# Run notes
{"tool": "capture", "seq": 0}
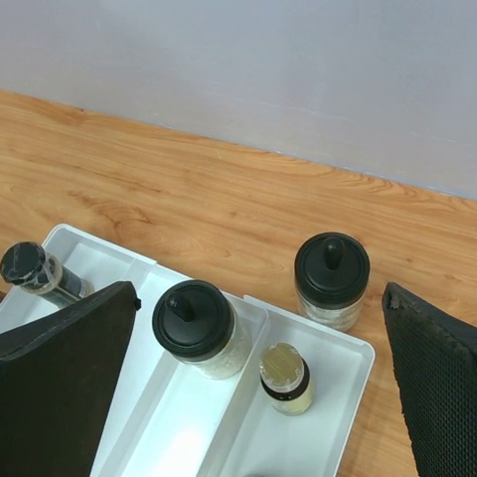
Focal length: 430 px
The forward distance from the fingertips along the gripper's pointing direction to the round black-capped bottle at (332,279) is 4.5 in.
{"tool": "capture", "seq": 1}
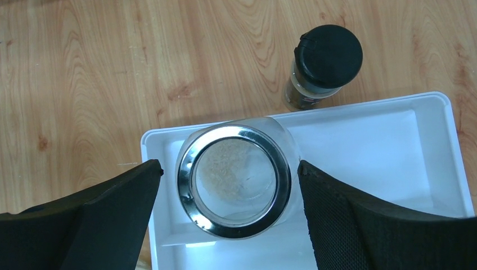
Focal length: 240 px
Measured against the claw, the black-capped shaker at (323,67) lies right.
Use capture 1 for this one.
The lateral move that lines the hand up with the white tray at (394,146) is 6.4 in right.
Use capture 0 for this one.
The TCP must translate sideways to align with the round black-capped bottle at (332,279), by 2.1 in right.
